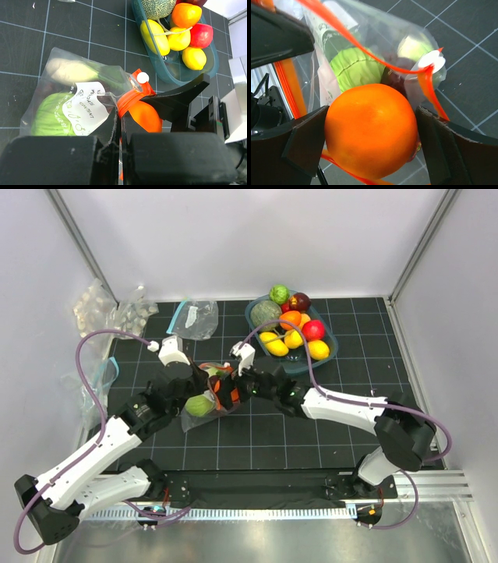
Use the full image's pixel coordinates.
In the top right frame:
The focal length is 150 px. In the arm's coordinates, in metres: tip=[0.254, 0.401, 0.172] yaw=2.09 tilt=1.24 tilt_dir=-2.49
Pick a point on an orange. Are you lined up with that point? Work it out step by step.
Orange: pixel (371, 129)
Going straight down, the gripper lands at: (372, 110)
Error right in the image ≈ 0.012 m
Error up in the image ≈ -0.022 m
Image right, in the arm's axes = (cos(yaw), sin(yaw)) = (cos(2.09), sin(2.09)) = (-0.496, 0.868)
Image up, in the arm's axes = (-sin(yaw), cos(yaw)) = (-0.868, -0.496)
Move = error right × image right + error up × image up = 0.012 × (-0.496, 0.868) + (-0.022) × (-0.868, -0.496) = (0.013, 0.021) m
Goal = tip + move = (0.254, 0.401) + (0.013, 0.021) = (0.267, 0.422) m
Length of the move = √(0.013² + 0.021²) = 0.025 m
Lined up (within 0.02 m)? 0.025 ≥ 0.02, so no
